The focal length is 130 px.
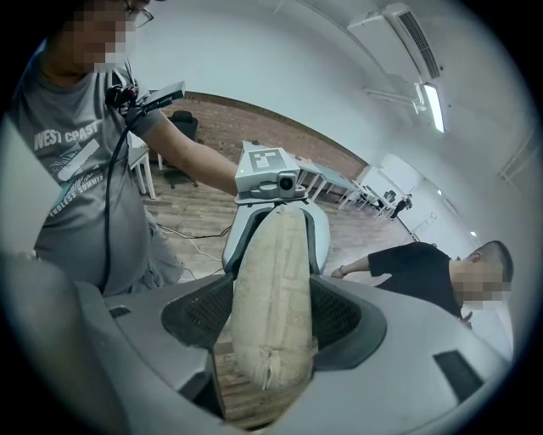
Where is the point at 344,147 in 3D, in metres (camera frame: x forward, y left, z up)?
(3.024, -2.073, 1.871)

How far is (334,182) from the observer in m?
2.823

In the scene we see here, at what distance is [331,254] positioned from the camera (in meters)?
2.271

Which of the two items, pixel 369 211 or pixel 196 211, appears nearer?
pixel 196 211

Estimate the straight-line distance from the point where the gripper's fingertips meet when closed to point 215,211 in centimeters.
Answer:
210.9

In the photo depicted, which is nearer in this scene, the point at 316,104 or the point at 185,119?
the point at 185,119

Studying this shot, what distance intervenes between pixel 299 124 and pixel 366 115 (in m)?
1.998

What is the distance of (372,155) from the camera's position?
3.349 metres

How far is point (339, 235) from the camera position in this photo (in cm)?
280.6

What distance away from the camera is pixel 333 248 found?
7.922 ft

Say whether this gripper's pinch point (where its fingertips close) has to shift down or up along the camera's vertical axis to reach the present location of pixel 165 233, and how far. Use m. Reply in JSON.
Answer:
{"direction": "down", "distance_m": 0.197}

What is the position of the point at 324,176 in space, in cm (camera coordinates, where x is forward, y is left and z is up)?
(276.4, -125.4, 88.9)

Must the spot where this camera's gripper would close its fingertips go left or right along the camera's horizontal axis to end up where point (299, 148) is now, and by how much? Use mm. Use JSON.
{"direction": "right", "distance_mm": 719}

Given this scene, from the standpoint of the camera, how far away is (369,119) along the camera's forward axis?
96.89 inches

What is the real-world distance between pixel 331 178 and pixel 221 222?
2.604 m

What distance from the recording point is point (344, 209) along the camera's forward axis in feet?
12.864

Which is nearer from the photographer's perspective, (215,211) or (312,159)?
(215,211)

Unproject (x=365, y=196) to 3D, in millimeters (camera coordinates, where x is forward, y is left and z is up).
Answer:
(4291, -3694, 702)

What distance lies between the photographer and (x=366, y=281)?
2060mm

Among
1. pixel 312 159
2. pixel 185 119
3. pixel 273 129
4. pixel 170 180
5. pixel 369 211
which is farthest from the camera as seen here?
pixel 369 211

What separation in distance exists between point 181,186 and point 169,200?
1.388 feet

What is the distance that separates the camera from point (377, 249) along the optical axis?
3.025 m

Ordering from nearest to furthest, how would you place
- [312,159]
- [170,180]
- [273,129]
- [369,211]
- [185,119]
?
1. [185,119]
2. [170,180]
3. [273,129]
4. [312,159]
5. [369,211]

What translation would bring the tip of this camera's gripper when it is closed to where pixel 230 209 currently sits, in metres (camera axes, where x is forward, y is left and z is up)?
(2.067, 0.689, 0.146)

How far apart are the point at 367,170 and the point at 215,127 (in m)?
4.843

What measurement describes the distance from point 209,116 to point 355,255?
4.224 meters

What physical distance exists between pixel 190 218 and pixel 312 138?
123.72 inches
